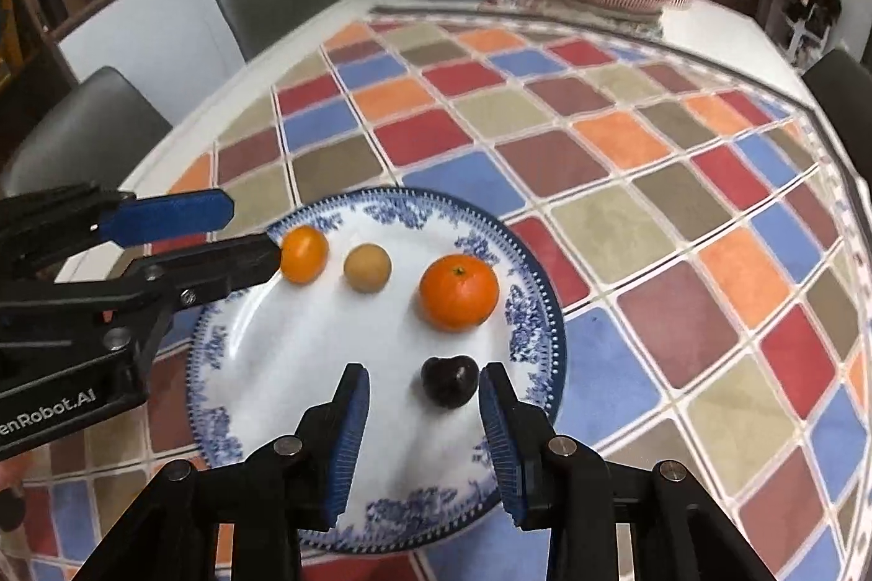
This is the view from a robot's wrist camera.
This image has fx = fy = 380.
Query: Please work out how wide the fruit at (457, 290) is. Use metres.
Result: 0.039 metres
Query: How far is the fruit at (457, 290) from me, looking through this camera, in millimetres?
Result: 184 millimetres
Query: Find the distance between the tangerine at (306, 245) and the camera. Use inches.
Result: 8.6 inches
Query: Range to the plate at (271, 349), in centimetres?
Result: 21.0 centimetres
